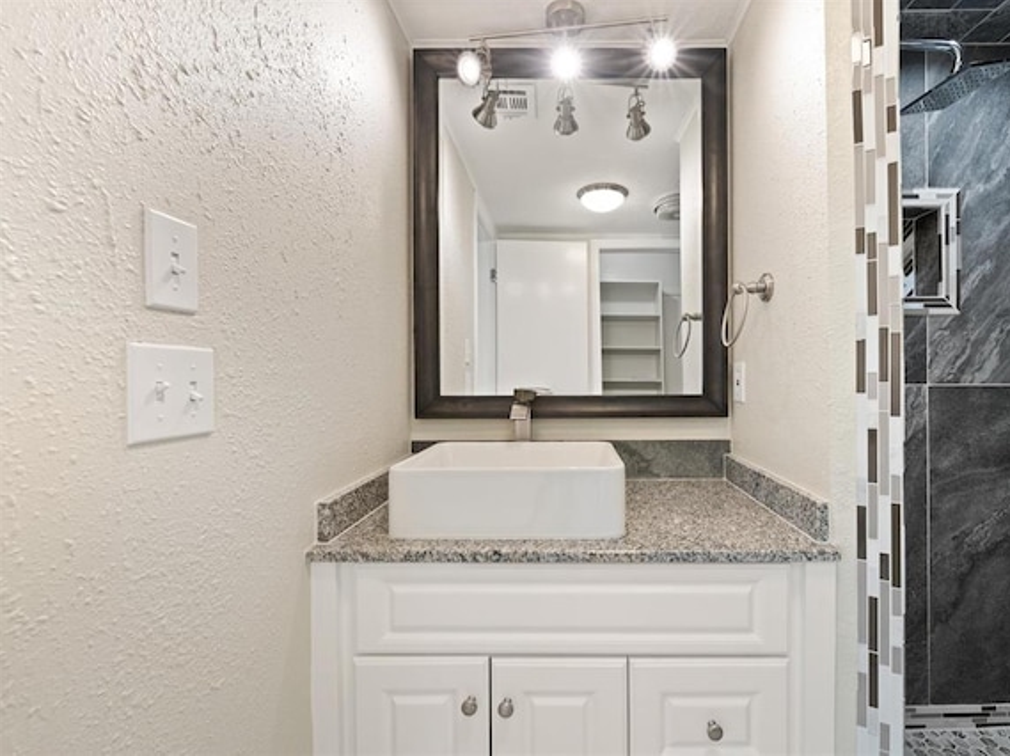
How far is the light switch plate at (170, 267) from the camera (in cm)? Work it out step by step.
Edges: (170, 215), (172, 311)
Physical size ≈ 11.4 cm
Apparent size = sqrt((172 - 170)^2 + (311 - 215)^2) = 96 px
Focal length ≈ 490 px
Depth = focal length * physical size / apparent size = 490 * 11.4 / 96 = 58.2 cm
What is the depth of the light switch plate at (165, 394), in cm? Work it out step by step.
Edges: (169, 344), (169, 440)
Physical size ≈ 11.3 cm
Apparent size = 440 - 344 = 96 px
Depth = focal length * physical size / apparent size = 490 * 11.3 / 96 = 57.7 cm
